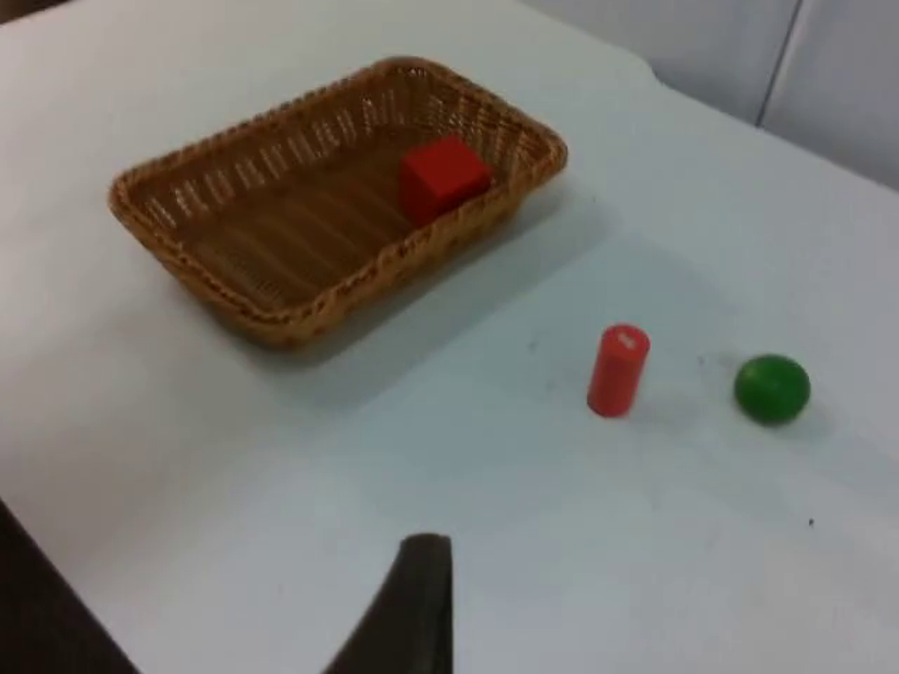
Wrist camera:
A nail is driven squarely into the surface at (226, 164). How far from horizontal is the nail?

14°

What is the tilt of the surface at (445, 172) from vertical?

86°

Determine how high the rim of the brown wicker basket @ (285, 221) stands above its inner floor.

5.3 cm

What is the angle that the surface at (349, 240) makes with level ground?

0°

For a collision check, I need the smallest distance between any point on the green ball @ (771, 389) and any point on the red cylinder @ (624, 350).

6.1 cm

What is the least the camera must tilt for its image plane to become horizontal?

44°

